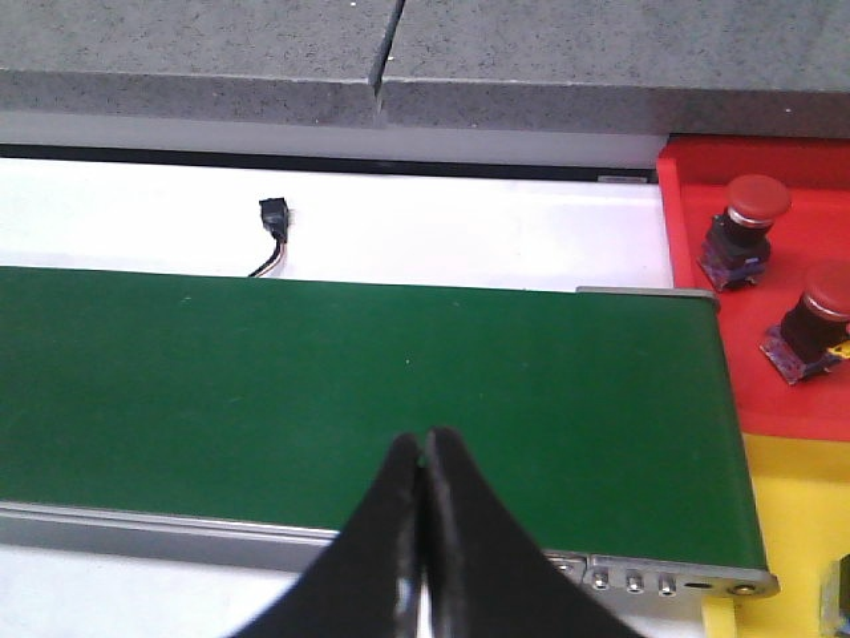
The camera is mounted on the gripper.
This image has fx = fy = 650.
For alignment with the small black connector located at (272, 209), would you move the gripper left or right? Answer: I'm going with left.
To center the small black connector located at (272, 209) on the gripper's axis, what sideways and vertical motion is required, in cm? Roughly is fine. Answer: Go 12 cm to the left and 4 cm down.
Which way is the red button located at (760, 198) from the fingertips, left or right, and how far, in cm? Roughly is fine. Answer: I'd say 20 cm to the right.
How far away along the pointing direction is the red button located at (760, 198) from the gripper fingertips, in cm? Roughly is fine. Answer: Approximately 30 cm.
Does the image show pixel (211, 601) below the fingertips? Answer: Yes.
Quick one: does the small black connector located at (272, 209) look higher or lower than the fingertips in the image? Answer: The small black connector located at (272, 209) is higher in the image.
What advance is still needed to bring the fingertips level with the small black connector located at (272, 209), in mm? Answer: Close to 413 mm.
